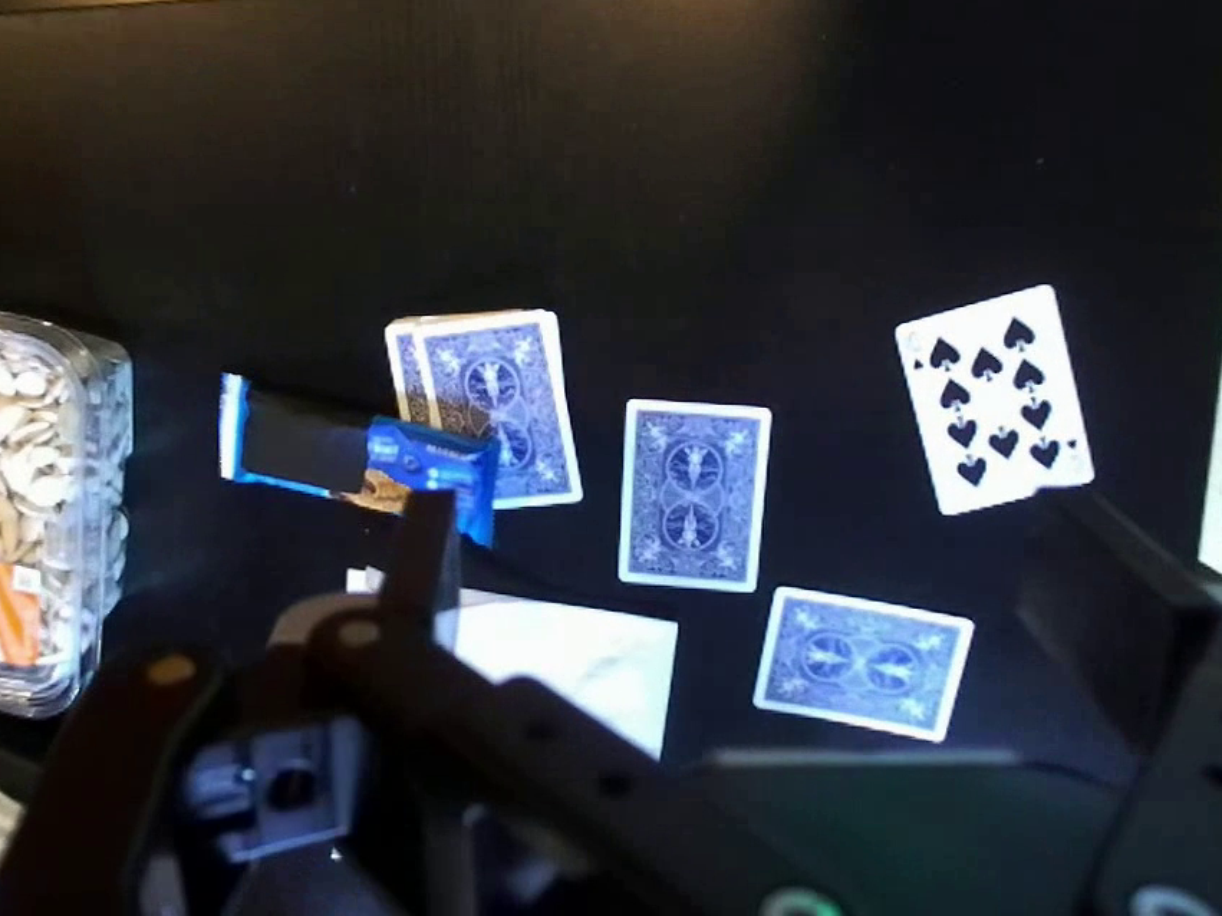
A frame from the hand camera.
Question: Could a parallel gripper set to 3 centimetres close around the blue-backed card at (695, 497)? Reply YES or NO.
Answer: NO.

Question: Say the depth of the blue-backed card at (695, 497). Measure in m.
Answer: 0.482

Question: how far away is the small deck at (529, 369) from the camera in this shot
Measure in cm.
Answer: 47.1

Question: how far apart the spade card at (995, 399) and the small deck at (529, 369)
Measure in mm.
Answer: 201

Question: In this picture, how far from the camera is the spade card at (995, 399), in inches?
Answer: 17.7

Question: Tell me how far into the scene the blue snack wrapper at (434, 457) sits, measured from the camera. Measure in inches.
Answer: 18.8

